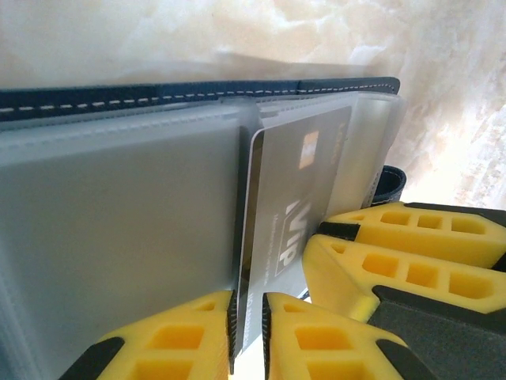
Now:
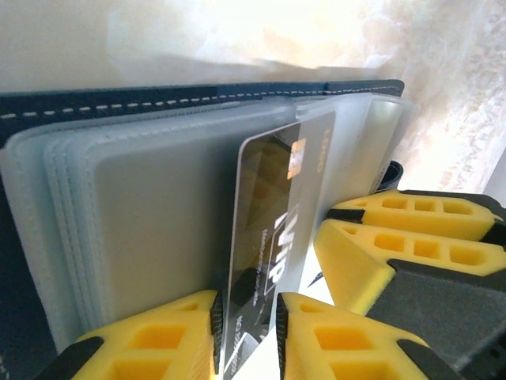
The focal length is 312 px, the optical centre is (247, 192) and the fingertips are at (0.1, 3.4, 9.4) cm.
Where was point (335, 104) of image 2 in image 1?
[312, 105]
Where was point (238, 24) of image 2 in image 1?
[178, 8]
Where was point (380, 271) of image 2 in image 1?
[364, 300]
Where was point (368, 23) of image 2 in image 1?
[351, 9]
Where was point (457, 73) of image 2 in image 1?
[472, 68]
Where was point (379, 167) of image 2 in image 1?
[371, 175]
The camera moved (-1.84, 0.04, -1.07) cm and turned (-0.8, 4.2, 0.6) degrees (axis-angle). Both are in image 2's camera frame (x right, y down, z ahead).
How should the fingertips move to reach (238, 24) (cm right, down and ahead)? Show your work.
Same point in image 1: (178, 8)
Lens distortion: small
Without the rotation = (178, 8) rotated by (0.8, -4.2, -0.6) degrees = (151, -1)
Disparity in x = 151 - 238 = -87 px
Pixels from centre = 151 - 247 = -96 px
Depth = (focal length * move right - pixels from centre * move ahead) / disparity = (312 * (-1.84) - (-96) * (-1.07)) / (-87) = (-574.08 - 102.72) / (-87) = -676.8 / (-87) = 7.8 cm
Right of the camera = (x - centre x) * depth / focal length = (238 - 247) * 7.8 / 312 = -0.2 cm
Down from the camera = (y - centre y) * depth / focal length = (24 - 192) * 7.8 / 312 = -4.2 cm
From the fingertips = (right, down, depth) - fingertips = (-0.2, -4.2, 7.8) - (0.1, 3.4, 9.4) = (-0.3, -7.6, -1.6) cm
If I closed now, would that point be between the fingertips? no
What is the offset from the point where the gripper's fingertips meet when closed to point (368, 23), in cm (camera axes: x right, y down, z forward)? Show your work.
Same point in image 1: (351, 9)
Lens distortion: small
Without the rotation = (351, 9) rotated by (0.8, -4.2, -0.6) degrees = (325, 6)
Disparity in x = 325 - 368 = -43 px
Pixels from centre = 325 - 247 = 78 px
Depth = (focal length * move right - pixels from centre * move ahead) / disparity = (312 * (-1.84) - 78 * (-1.07)) / (-43) = (-574.08 - (-83.46)) / (-43) = -490.62 / (-43) = 11.4 cm
Right of the camera = (x - centre x) * depth / focal length = (368 - 247) * 11.4 / 312 = 4.4 cm
Down from the camera = (y - centre y) * depth / focal length = (23 - 192) * 11.4 / 312 = -6.2 cm
From the fingertips = (right, down, depth) - fingertips = (4.4, -6.2, 11.4) - (0.1, 3.4, 9.4) = (4.3, -9.6, 2.0) cm
If I closed now, would that point be between the fingertips? no
